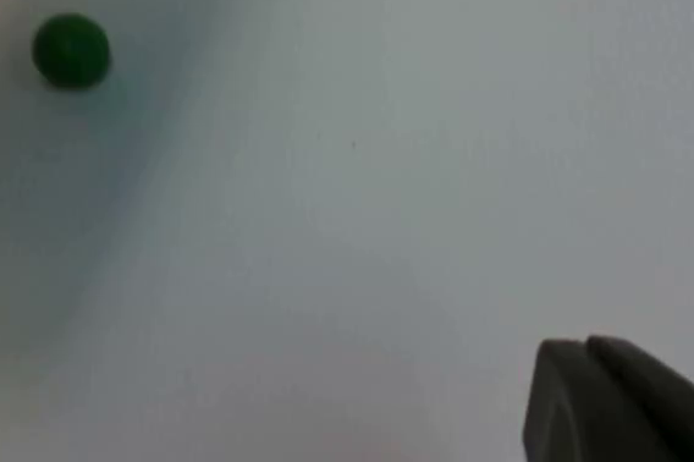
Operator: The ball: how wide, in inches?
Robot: 1.7
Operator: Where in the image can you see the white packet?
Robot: can't see any white packet
